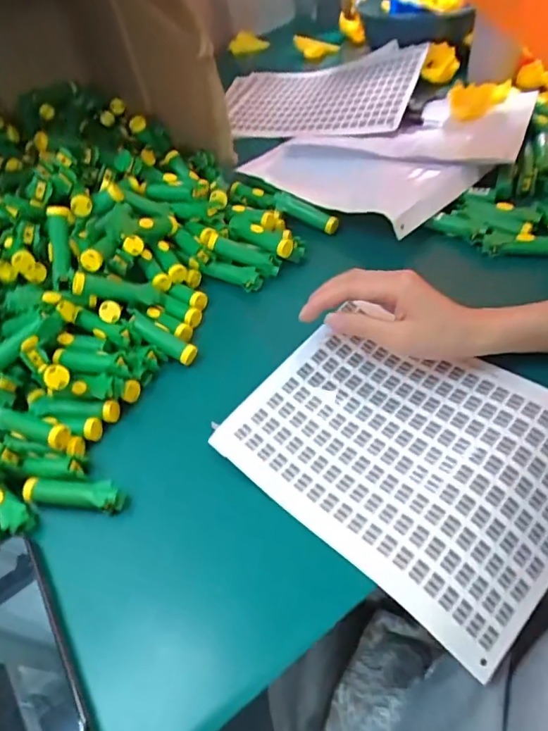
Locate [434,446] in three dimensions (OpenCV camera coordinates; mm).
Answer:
(127, 64, 403)

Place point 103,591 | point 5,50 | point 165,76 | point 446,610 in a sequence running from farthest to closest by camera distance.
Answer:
point 5,50 > point 165,76 > point 103,591 > point 446,610

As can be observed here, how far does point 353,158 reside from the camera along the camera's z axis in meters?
0.618

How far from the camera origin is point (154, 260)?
0.543m

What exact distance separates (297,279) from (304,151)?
0.643ft

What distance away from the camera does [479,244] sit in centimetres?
52.4

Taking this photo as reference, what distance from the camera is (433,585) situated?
347 millimetres

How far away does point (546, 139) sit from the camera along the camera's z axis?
1.931ft

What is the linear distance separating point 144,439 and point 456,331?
0.937 ft

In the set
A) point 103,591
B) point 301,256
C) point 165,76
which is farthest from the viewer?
point 165,76

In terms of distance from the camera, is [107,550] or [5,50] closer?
[107,550]

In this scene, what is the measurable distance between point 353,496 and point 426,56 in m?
0.642

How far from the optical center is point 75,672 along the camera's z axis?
0.346 metres

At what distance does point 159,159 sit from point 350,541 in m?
0.499

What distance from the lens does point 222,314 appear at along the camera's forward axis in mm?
530

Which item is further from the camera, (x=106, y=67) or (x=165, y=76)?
(x=106, y=67)

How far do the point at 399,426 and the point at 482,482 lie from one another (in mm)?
75

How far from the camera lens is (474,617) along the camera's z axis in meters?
0.347

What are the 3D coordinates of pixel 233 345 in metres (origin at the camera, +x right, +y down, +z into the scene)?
(-0.041, -0.020, 0.513)

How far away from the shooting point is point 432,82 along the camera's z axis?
76.0cm

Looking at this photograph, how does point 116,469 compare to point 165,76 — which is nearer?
point 116,469

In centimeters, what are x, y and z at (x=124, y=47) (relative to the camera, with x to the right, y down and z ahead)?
(-18.6, -39.6, 63.5)

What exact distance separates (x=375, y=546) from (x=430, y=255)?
31.3 cm
